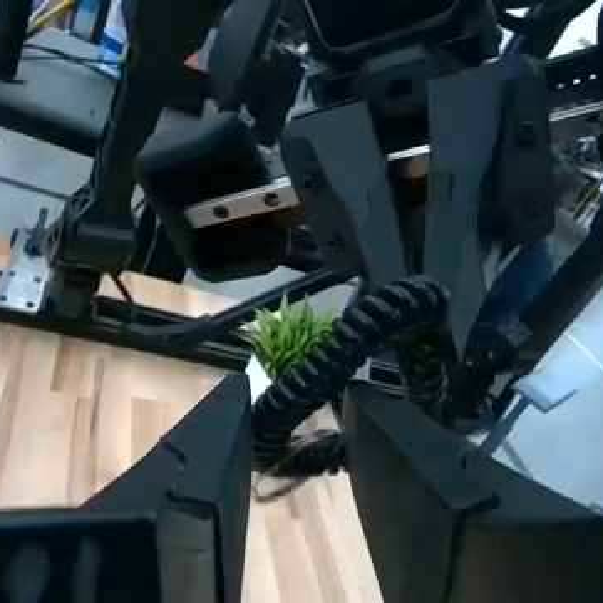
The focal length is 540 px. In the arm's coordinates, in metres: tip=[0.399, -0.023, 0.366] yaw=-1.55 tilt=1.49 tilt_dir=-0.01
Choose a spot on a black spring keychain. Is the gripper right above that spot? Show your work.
Black spring keychain: pixel (360, 342)
Where the gripper would land: (306, 401)
Error right in the picture ≈ 0.005 m
Error up in the picture ≈ 0.001 m
Picture right, in the arm's axes = (cos(yaw), sin(yaw)) = (cos(-1.55), sin(-1.55)) = (0.021, -1.000)
Picture up, in the arm's axes = (-sin(yaw), cos(yaw)) = (1.000, 0.021)
Move = error right × picture right + error up × picture up = 0.005 × (0.021, -1.000) + 0.001 × (1.000, 0.021) = (0.001, -0.005) m
New position = tip + move = (0.399, -0.023) + (0.001, -0.005) = (0.400, -0.028) m
Length of the move = √(0.001² + (-0.005)²) = 0.005 m
Lined up (within 0.02 m)? 0.005 < 0.02, so yes
